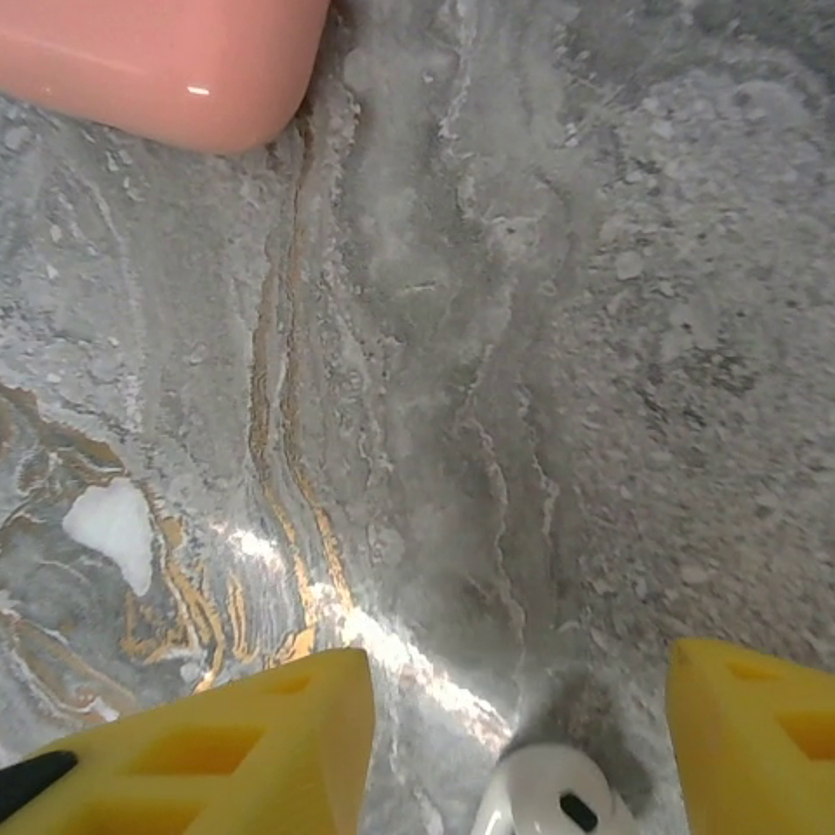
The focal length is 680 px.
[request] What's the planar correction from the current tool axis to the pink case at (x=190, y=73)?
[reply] Aligning the claw with the pink case at (x=190, y=73) in the gripper's own frame takes 4.4 centimeters to the left and 7.5 centimeters up.
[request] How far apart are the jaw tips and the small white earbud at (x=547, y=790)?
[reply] The small white earbud at (x=547, y=790) lies roughly 2.0 centimeters from the fingertips.
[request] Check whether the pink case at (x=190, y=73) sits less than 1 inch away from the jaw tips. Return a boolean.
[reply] False
